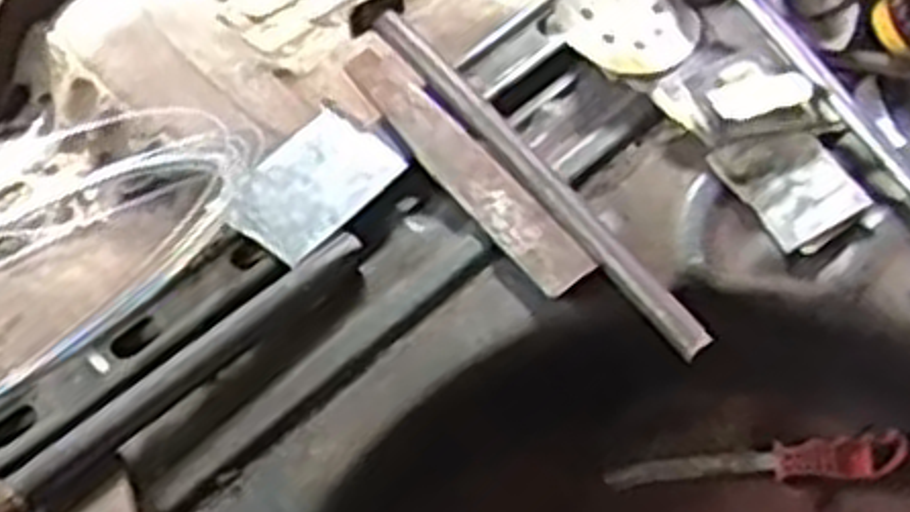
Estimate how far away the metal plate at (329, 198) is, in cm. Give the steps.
Edges: (250, 239), (378, 132)
Physical span ≈ 12.0 cm
Apparent span = √((378 − 250)² + (239 − 132)²) = 167 px
Focal length ≈ 1390 px
Distance from the camera = focal length × physical span ÷ apparent span = 1390 × 12.0 ÷ 167 = 99.9 cm
